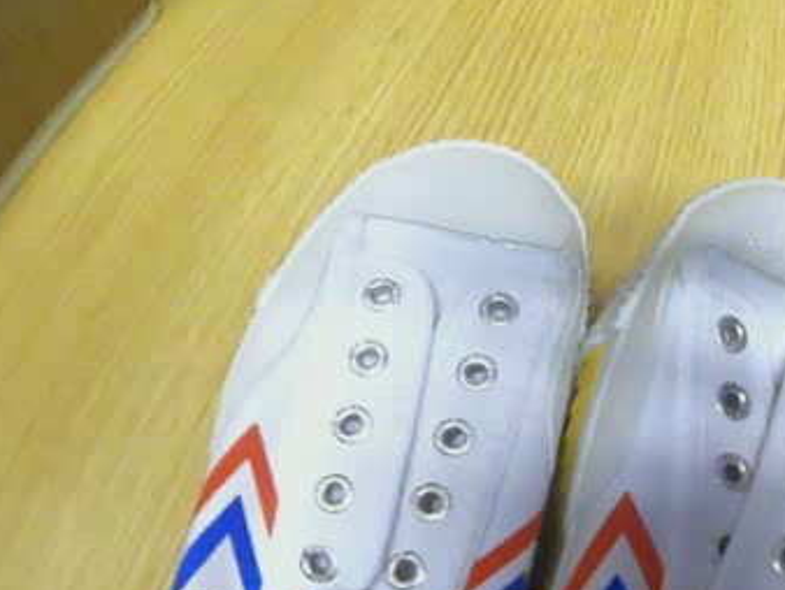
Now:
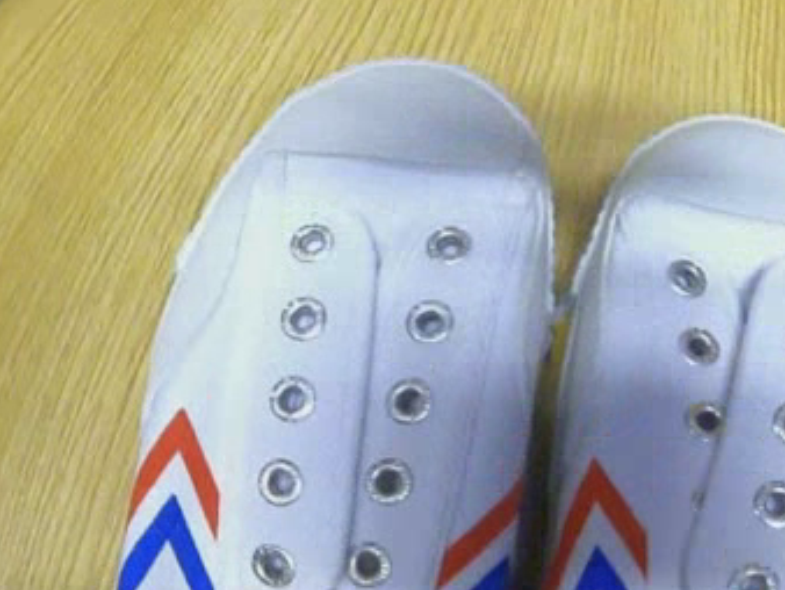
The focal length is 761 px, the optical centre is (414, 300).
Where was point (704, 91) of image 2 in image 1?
[745, 173]
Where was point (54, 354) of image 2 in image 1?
[143, 377]
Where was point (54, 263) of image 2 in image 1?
[151, 299]
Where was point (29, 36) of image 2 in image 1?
[143, 96]
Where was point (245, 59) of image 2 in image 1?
[333, 130]
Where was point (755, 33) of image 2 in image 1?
out of view
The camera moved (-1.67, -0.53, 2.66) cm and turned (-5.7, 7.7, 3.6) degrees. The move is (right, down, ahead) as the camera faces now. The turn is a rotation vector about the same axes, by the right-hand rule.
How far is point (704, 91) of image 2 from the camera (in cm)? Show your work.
In image 1: (745, 173)
Lens distortion: too large to triangulate
Depth ≈ 23.0 cm
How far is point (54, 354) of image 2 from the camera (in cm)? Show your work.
In image 1: (143, 377)
Lens distortion: too large to triangulate
Depth ≈ 20.1 cm
